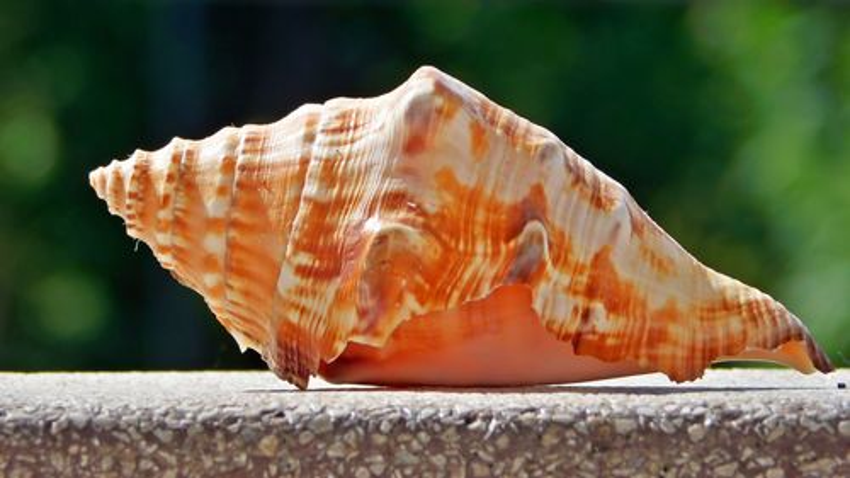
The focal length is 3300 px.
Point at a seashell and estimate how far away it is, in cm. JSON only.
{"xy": [437, 250], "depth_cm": 62.4}
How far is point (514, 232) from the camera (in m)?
0.626
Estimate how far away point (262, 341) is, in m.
0.645
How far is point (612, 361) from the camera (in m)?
0.631
